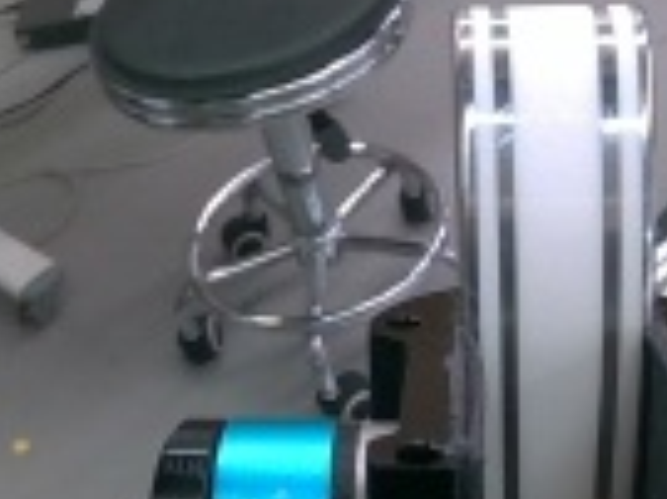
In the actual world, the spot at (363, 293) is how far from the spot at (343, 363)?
8.5 cm
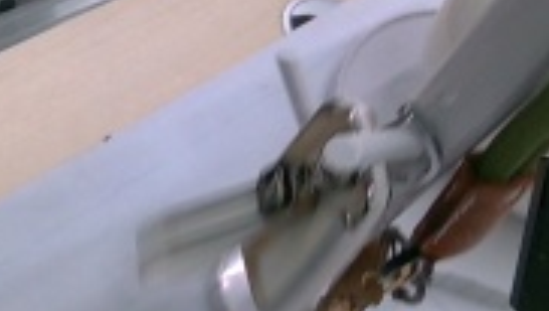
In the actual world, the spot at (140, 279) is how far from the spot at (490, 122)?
16.5 cm
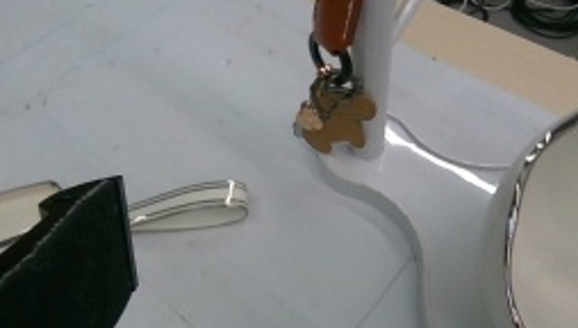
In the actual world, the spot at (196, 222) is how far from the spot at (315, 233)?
6.8 cm
